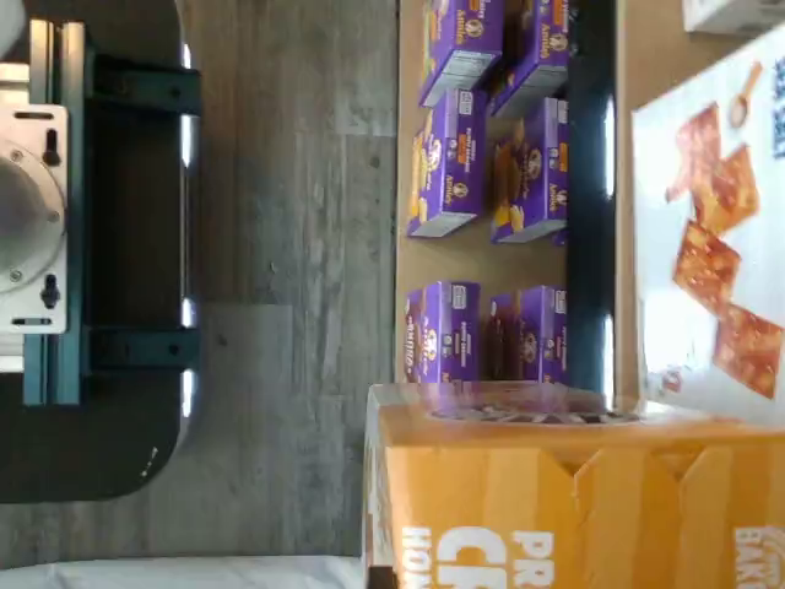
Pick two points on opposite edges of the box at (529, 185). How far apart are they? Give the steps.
True size: about 15.3 cm
Opposite edges: (529, 113), (529, 239)
Apparent size = 239 - 113 = 126 px
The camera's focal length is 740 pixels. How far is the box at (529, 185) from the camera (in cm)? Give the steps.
Distance from the camera = focal length * true size / apparent size = 740 * 15.3 / 126 = 89.9 cm
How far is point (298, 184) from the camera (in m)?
1.058
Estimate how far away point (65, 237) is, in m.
0.617
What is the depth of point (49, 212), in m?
0.608
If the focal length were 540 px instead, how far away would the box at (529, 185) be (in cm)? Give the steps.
Distance from the camera = focal length * true size / apparent size = 540 * 15.3 / 126 = 65.6 cm
